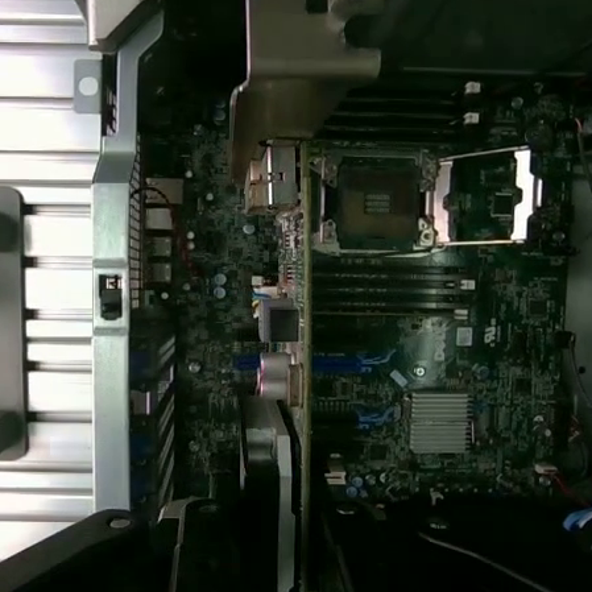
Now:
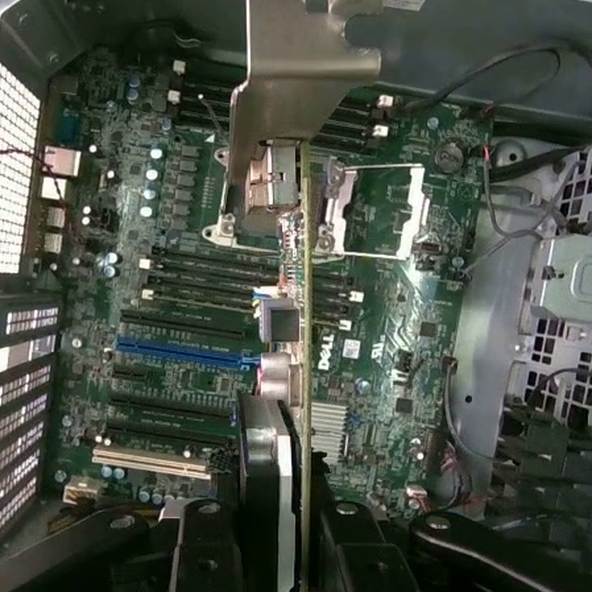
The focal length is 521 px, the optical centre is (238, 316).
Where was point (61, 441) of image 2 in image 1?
[190, 466]
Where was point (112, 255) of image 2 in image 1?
[221, 276]
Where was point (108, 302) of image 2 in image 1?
[221, 323]
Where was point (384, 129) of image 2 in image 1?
[475, 116]
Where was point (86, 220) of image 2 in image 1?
[191, 246]
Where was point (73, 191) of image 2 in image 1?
[175, 219]
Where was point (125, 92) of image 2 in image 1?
[211, 114]
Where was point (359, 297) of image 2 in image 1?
[471, 285]
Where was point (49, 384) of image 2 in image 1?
[174, 412]
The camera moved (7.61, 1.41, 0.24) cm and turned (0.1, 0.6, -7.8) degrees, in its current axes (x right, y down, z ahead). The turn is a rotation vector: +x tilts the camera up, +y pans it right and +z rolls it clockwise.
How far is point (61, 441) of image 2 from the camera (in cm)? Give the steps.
Same point in image 1: (190, 466)
Lens distortion: small
Corrected for the turn = (190, 466) rotated by (-0.1, -0.6, 7.8) degrees = (164, 459)
Disparity in x = 164 - 61 = 103 px
Pixels from centre = 164 - 238 = -74 px
Depth = (focal length * move right - pixels from centre * move ahead) / disparity = (521 * 7.61 - (-74) * 0.24) / 103 = (3964.81 - (-17.76)) / 103 = 3982.57 / 103 = 38.7 cm
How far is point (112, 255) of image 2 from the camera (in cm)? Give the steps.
Same point in image 1: (221, 276)
Lens distortion: small
Corrected for the turn = (221, 276) rotated by (-0.1, -0.6, 7.8) degrees = (221, 275)
Disparity in x = 221 - 112 = 109 px
Pixels from centre = 221 - 238 = -17 px
Depth = (focal length * move right - pixels from centre * move ahead) / disparity = (521 * 7.61 - (-17) * 0.24) / 109 = (3964.81 - (-4.08)) / 109 = 3968.89 / 109 = 36.4 cm
